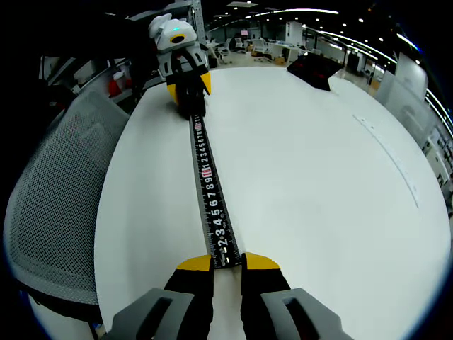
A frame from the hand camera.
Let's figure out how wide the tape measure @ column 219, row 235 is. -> 2.5 centimetres.
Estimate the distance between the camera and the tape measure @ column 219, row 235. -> 12.7 centimetres.
